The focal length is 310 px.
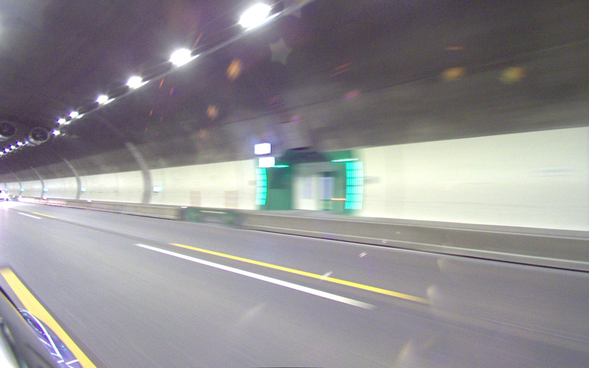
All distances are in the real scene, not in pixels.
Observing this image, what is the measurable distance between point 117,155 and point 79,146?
21.3 ft

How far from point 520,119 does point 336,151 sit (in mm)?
6825

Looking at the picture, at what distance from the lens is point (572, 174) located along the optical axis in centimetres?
912

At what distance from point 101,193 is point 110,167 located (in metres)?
5.70

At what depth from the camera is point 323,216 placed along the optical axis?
53.9 ft

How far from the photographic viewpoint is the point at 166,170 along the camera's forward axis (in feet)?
80.4

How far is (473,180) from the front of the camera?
10.8 meters

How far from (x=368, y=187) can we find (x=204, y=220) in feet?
23.1

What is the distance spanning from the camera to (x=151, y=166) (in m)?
25.9

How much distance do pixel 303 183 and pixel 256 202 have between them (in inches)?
119

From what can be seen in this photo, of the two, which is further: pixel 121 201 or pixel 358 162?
pixel 121 201

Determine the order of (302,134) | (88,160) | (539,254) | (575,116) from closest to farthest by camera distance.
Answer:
(539,254)
(575,116)
(302,134)
(88,160)

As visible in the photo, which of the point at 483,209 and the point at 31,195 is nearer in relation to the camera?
the point at 483,209

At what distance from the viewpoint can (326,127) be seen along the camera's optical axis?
543 inches

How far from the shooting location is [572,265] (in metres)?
5.03

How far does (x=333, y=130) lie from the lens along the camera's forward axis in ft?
44.9

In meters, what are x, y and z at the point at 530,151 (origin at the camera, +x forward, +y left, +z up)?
(9.69, -7.61, 0.96)

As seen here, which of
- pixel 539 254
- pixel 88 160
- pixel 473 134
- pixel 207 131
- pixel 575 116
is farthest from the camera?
pixel 88 160

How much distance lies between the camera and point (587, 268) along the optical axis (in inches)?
196

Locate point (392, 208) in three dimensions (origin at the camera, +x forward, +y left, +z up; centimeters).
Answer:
(1265, -426, -103)

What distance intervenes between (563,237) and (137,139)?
25.5 metres

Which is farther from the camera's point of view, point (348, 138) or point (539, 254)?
point (348, 138)

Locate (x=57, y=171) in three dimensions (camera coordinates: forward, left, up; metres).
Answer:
(42.79, 32.50, 1.56)
